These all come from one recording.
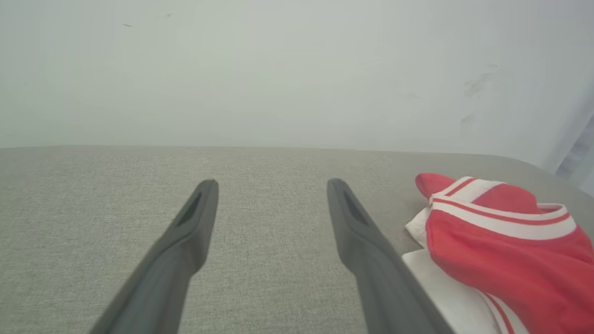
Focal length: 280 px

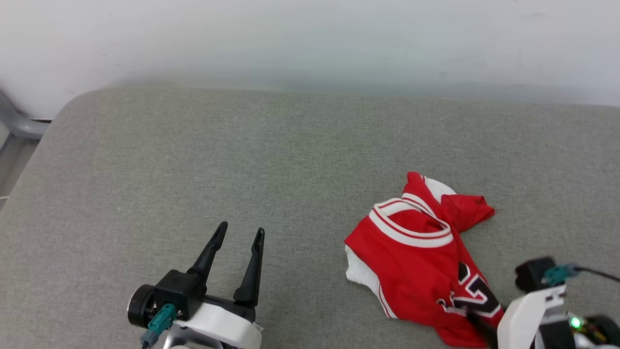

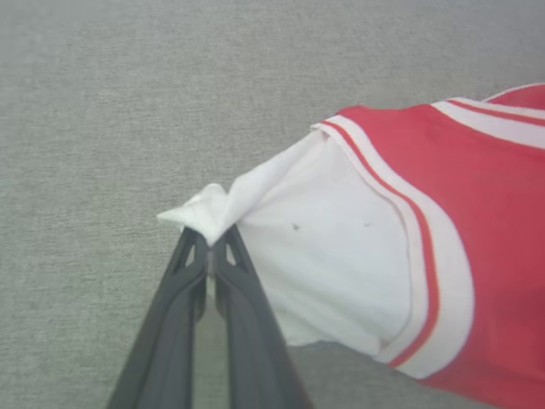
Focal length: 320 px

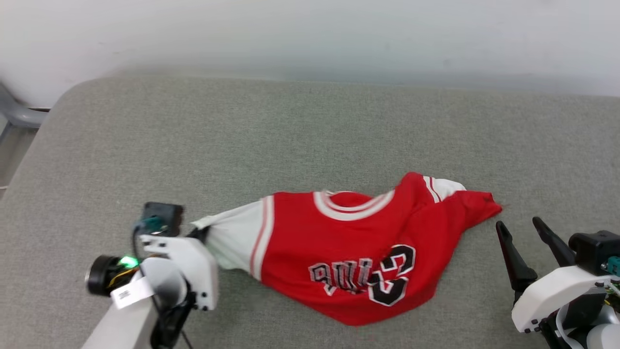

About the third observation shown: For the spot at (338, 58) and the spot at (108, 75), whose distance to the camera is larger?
The spot at (338, 58)
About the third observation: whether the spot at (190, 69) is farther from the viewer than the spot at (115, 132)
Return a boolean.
True
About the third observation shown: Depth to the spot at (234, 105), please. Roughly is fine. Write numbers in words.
Twenty centimetres
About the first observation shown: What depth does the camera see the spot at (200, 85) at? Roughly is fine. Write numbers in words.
Fifty-eight centimetres
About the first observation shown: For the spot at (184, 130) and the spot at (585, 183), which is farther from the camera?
The spot at (585, 183)
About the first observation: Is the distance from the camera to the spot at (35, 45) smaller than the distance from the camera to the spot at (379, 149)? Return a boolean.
True
